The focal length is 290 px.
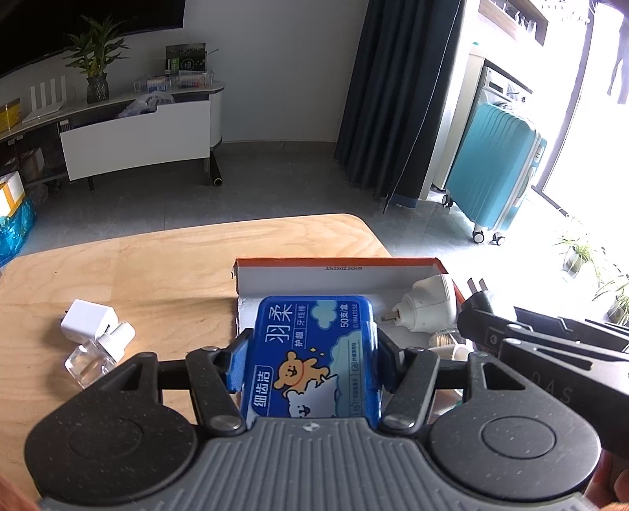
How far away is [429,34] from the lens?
0.726 m

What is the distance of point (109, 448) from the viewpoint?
4.3 centimetres

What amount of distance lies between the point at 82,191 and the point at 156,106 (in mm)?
604

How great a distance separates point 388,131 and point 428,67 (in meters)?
0.338

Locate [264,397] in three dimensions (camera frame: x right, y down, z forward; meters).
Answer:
(-0.019, 0.049, 0.105)

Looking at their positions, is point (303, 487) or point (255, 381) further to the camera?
point (255, 381)

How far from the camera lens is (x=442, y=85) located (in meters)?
0.845

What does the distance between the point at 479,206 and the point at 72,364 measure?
1335 millimetres

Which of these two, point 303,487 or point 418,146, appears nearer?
point 303,487

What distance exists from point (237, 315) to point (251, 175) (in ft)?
3.618

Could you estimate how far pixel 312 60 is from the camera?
1133mm

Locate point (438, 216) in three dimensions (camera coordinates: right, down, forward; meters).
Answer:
(0.574, -0.248, 1.240)

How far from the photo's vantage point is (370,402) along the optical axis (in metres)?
0.101

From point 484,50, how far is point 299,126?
3.461 feet

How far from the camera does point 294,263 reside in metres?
0.253

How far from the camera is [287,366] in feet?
0.372

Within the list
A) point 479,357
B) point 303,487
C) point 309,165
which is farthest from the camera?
point 309,165

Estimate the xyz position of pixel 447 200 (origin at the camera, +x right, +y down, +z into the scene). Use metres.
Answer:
(0.671, -0.353, 1.328)

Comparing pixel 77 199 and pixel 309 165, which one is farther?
pixel 309 165

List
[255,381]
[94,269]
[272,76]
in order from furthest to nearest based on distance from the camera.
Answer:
[272,76] → [94,269] → [255,381]

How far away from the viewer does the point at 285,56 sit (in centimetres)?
108.4

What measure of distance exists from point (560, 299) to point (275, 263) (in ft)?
4.415

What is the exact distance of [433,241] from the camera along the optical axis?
42.58 inches
